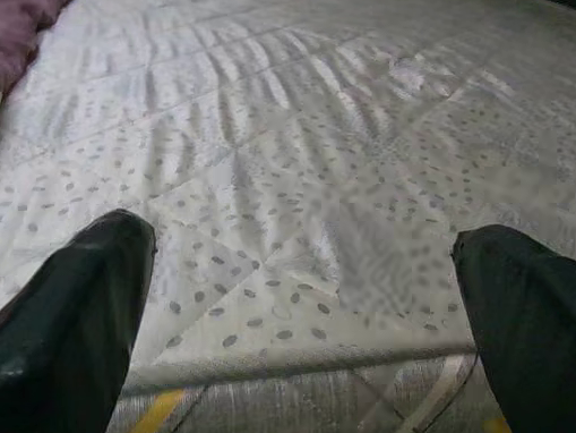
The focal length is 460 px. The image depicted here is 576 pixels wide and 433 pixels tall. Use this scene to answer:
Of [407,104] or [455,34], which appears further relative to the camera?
[455,34]

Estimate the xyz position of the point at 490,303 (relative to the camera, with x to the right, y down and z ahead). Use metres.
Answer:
(0.039, 0.016, 0.089)

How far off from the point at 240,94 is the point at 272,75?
0.08 metres

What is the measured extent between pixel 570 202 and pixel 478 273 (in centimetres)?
36.6

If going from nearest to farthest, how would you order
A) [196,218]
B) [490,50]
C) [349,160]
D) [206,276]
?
[206,276] < [196,218] < [349,160] < [490,50]

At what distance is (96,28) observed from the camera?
1.951ft

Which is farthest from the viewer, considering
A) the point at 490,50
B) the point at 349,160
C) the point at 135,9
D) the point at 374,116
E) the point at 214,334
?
the point at 490,50

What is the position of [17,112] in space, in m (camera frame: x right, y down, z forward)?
(-0.231, -0.089, 0.382)

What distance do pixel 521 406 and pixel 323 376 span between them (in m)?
0.15

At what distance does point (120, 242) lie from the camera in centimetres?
8.2

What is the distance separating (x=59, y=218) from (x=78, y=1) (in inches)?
21.77

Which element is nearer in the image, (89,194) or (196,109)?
(89,194)

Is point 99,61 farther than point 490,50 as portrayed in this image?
No

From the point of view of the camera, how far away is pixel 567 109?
0.61 m

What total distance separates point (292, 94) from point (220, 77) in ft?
0.28

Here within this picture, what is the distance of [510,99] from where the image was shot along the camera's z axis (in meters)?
0.61

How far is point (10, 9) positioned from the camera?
0.51 m

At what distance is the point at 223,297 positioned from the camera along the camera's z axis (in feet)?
0.82

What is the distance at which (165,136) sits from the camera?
38.8cm

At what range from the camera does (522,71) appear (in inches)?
28.70

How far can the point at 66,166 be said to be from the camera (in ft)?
1.08

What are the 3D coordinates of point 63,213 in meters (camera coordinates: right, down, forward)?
(-0.143, -0.002, 0.287)

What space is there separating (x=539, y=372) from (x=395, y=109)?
469 mm
